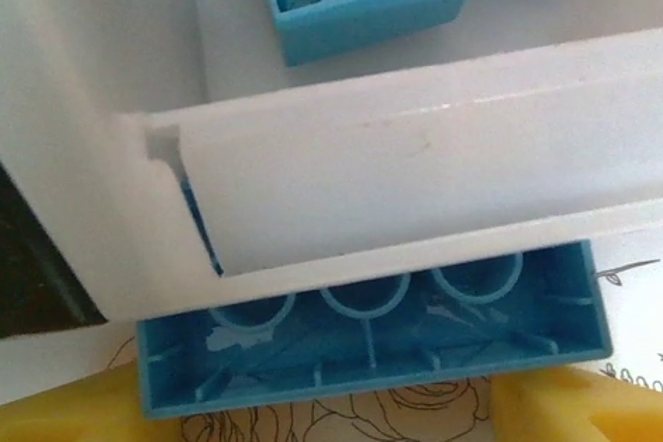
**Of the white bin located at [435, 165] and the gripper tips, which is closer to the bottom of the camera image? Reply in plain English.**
The gripper tips are nearer the bottom of the camera image than the white bin located at [435, 165].

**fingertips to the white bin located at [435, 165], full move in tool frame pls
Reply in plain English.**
Using the gripper's own axes, the move from the fingertips to the white bin located at [435, 165] is 11mm to the right, 46mm up and 12mm back.

